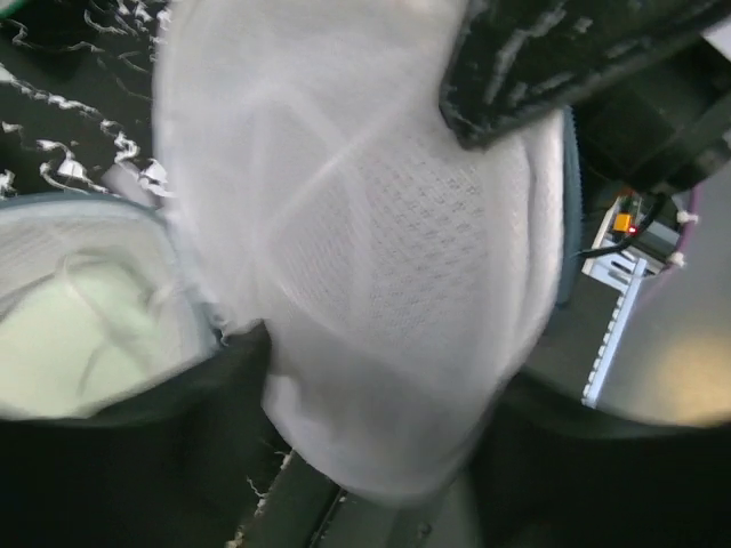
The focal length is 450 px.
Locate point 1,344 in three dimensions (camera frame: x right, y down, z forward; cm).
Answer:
(-22.3, 4.0, 26.9)

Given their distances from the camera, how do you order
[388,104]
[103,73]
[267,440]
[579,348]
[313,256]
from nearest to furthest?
[388,104]
[313,256]
[267,440]
[579,348]
[103,73]

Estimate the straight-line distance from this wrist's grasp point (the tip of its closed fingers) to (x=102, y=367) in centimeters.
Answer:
21.6

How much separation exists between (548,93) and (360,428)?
93 millimetres

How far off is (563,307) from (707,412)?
0.127m

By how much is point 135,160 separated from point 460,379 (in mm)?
336

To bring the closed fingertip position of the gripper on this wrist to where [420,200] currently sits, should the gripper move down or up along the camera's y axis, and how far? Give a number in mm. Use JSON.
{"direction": "up", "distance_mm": 35}

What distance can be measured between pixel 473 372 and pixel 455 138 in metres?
0.049

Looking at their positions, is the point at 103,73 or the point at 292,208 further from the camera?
the point at 103,73

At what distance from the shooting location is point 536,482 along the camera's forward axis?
75 millimetres

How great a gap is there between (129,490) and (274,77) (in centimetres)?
9.4

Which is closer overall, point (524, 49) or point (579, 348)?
point (524, 49)

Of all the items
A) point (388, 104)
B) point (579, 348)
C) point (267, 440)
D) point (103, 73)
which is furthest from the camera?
point (103, 73)

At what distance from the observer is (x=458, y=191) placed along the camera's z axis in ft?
0.281

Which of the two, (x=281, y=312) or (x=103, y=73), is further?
(x=103, y=73)

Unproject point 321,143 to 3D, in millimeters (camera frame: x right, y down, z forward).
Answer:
(-11, -32, 104)

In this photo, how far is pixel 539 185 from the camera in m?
0.078

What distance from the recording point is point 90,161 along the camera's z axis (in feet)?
1.114

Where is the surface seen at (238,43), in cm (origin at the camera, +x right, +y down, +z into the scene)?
(-3.4, -6.1, 11.5)

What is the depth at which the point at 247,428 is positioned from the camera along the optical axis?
120 millimetres

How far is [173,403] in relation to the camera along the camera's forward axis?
0.263 ft

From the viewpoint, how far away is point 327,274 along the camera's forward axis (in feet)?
0.364

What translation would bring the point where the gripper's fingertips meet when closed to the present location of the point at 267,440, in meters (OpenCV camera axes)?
(-0.064, 0.089, 0.146)

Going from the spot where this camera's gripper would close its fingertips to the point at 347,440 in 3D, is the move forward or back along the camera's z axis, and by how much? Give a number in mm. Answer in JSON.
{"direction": "back", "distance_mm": 22}

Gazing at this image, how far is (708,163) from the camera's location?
237mm

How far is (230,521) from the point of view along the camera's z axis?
0.107 meters

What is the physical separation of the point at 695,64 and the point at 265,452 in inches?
12.99
